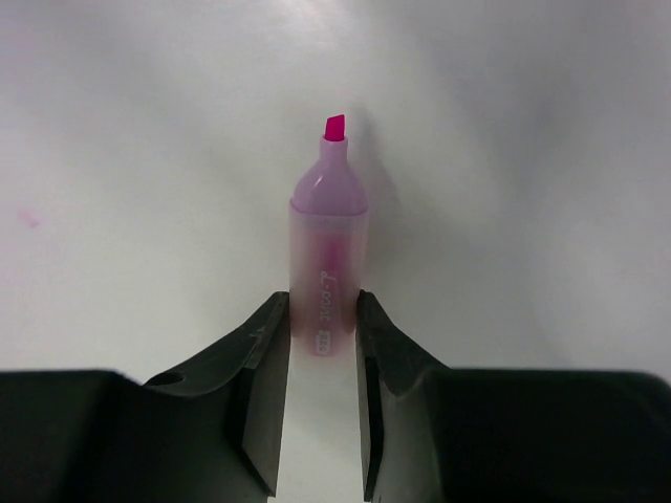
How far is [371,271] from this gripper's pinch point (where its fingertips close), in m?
0.02

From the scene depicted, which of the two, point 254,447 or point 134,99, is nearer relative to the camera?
point 254,447

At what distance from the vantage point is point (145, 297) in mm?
170

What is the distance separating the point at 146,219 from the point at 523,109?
13.2cm

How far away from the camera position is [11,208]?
0.15m

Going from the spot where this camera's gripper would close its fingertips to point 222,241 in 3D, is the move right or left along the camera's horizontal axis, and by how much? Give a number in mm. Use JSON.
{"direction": "left", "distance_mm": 37}

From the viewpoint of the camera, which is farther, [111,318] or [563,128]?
[111,318]

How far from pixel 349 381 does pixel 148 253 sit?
102mm

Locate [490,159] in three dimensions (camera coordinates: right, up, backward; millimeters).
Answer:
(48, 31, -128)

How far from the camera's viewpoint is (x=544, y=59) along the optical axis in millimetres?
112

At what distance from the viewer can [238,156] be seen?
13.4 cm

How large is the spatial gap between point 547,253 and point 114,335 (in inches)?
7.22

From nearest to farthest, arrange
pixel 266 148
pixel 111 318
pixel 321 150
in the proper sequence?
1. pixel 321 150
2. pixel 266 148
3. pixel 111 318

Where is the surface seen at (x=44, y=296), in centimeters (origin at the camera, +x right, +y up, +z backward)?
(-12.7, -1.7, -17.4)

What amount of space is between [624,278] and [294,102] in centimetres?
13.1

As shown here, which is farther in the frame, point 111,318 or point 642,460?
point 111,318

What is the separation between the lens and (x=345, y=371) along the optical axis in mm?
183

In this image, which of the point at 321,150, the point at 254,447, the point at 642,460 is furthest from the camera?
the point at 321,150

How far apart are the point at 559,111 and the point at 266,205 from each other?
96 mm

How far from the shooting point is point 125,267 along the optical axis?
163 millimetres

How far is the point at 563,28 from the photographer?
10.8 centimetres

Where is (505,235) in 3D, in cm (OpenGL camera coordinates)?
(5.8, 0.8, -14.2)

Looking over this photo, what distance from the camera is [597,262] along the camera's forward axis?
0.14 meters

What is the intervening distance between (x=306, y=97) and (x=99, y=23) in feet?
0.21

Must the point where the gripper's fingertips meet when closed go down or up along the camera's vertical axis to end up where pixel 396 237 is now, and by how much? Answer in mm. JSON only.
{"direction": "up", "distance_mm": 23}

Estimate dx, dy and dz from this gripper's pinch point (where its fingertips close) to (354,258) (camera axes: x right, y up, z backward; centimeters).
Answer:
(1.1, 1.6, 2.7)

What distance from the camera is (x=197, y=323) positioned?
0.17 metres
